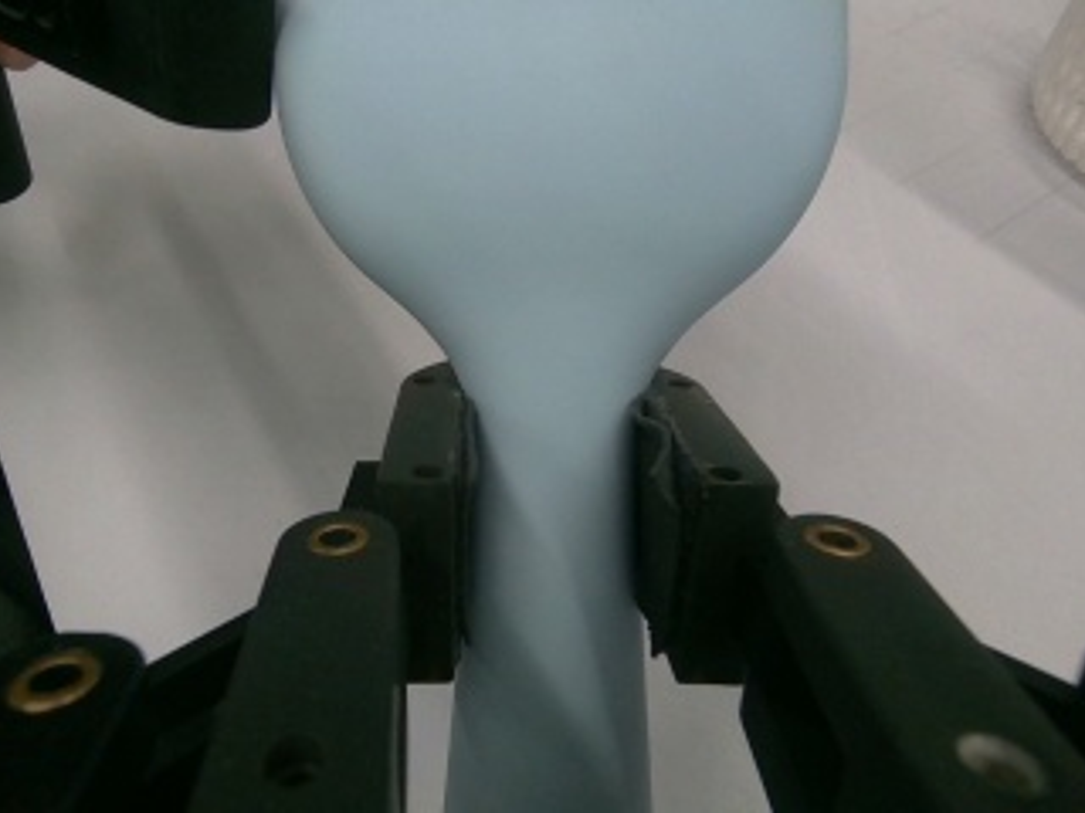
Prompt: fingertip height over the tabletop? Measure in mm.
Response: 67 millimetres

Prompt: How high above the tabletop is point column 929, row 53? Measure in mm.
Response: 0 millimetres

